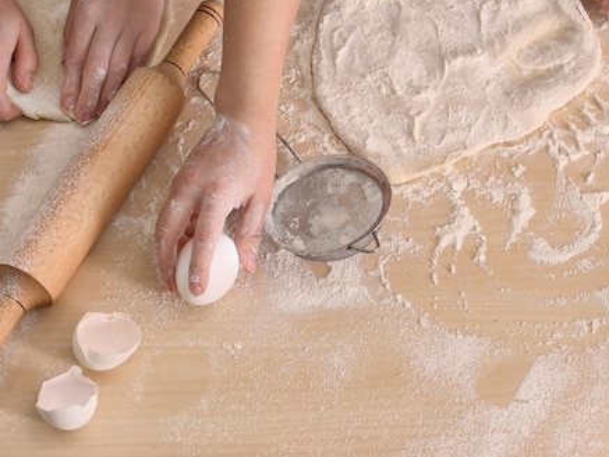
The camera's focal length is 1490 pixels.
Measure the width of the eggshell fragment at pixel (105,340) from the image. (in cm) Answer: 4.1 cm
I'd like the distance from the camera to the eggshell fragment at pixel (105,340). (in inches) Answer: 42.3 in
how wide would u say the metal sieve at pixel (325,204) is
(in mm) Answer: 89 mm
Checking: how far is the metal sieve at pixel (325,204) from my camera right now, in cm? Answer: 113.0 cm
